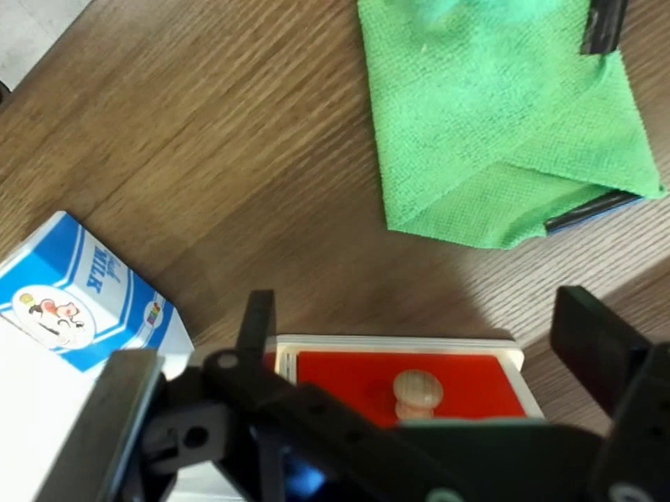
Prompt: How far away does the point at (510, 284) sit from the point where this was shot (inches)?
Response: Approximately 11.2 in.

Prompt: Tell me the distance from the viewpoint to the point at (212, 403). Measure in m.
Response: About 0.109 m.

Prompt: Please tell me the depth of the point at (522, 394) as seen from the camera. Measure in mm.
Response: Approximately 268 mm.

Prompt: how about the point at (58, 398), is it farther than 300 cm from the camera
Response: Nope

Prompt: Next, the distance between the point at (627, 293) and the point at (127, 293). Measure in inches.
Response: They're about 10.6 in apart.

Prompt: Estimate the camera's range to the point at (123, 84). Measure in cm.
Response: 23.0 cm or so.

